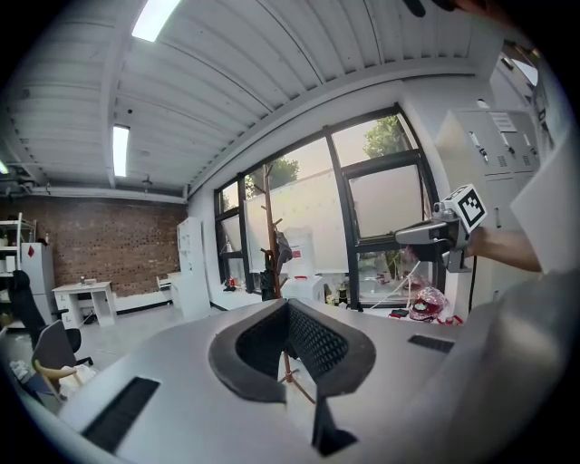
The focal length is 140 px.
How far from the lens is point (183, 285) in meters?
2.106

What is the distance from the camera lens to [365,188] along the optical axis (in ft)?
4.441

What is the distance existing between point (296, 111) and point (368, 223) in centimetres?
156.4

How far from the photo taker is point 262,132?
5.338ft

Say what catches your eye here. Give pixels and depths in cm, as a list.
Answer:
- stand (272, 237): 81.1 cm

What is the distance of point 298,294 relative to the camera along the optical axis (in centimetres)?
108.9

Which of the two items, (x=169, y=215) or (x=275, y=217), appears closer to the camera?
(x=275, y=217)

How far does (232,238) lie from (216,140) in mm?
1817

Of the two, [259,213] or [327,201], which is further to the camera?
[259,213]

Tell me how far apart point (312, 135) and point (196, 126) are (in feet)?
5.352

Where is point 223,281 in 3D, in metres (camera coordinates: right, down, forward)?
(-1.433, 1.106, 2.775)

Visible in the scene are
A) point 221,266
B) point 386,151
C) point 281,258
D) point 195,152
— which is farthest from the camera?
point 221,266

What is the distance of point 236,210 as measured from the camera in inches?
95.93

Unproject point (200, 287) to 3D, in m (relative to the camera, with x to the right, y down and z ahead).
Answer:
(-1.763, 1.137, 2.381)

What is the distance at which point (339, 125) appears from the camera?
1.429 metres

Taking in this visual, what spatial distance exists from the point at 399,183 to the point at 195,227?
10.913 ft

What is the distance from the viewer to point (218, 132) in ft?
5.431

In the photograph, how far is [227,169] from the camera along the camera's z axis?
2217mm
